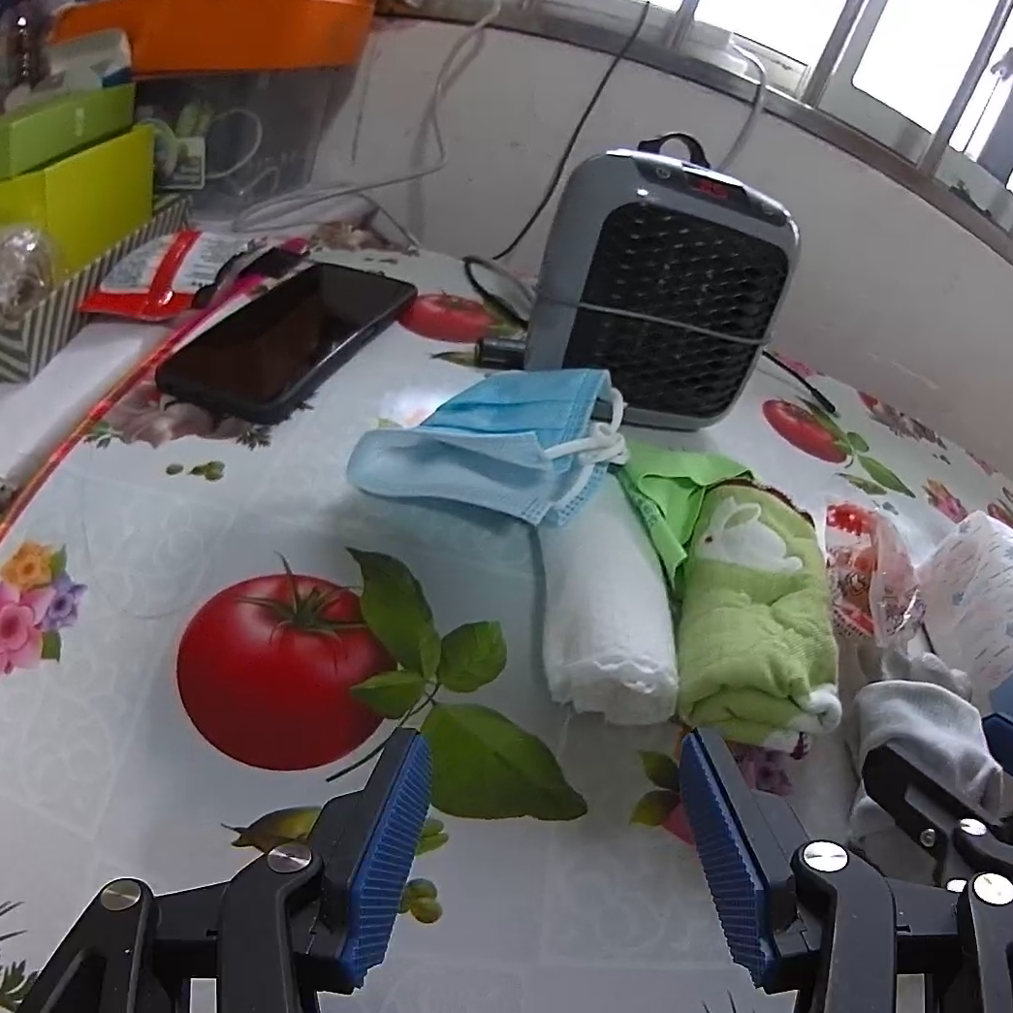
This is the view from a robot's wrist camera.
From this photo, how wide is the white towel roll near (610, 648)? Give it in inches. 1.6 in.
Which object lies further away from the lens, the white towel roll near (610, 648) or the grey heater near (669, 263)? The grey heater.
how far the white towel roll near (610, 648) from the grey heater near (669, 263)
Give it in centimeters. 16.8 cm.
